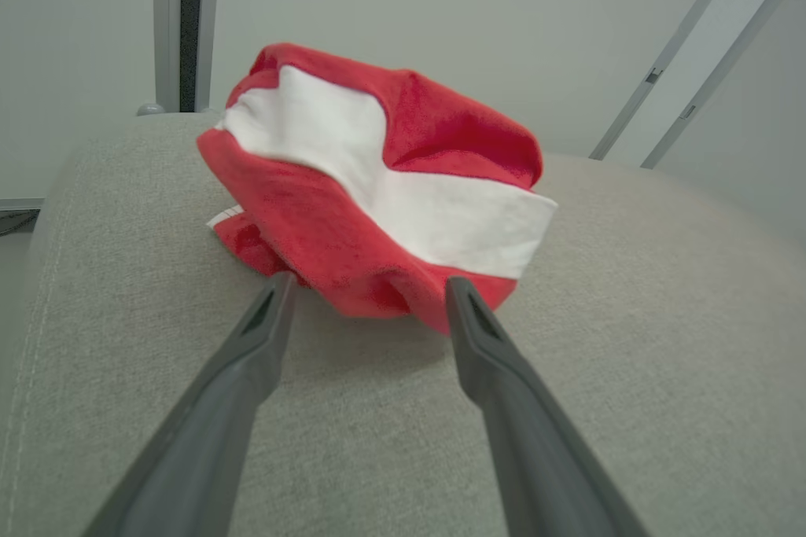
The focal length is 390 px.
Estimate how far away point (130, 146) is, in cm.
27.9
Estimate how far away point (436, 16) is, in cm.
63.2
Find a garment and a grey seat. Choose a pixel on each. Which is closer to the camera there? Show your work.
Garment: pixel (378, 171), depth ~ 12.9 cm
Grey seat: pixel (689, 332), depth ~ 25.9 cm
Depths: 12.9 < 25.9
Closer to the camera: garment
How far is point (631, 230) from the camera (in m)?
0.359
